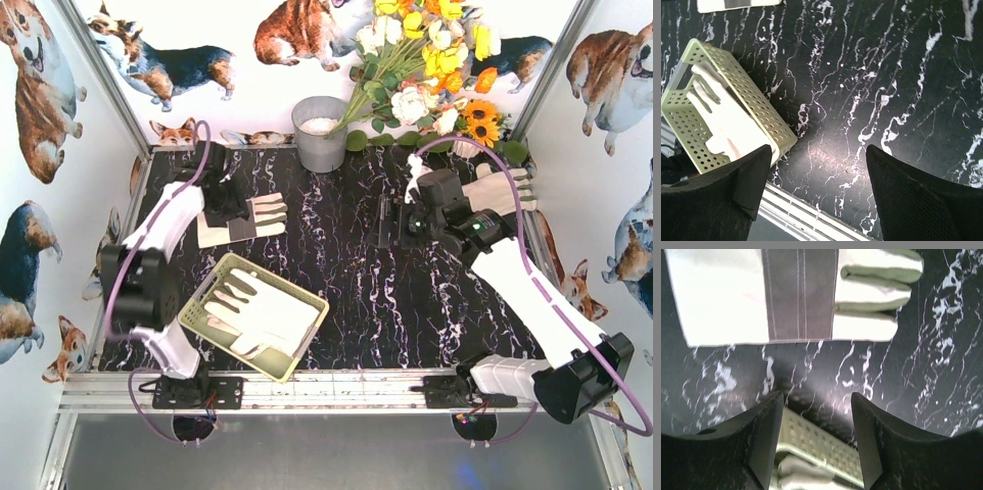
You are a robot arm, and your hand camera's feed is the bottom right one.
the glove @ <799, 294> depth from viewpoint:
21.3 centimeters
lens-to-spot at pixel <981, 322> distance:
27.3 centimeters
depth at the spot at pixel <821, 272>:
20.4 centimeters
estimated depth of the spot at pixel <935, 290>:
24.3 centimeters
estimated depth of the spot at pixel <889, 337>:
24.6 centimeters
distance camera to the spot at pixel <954, 402>:
32.9 centimeters
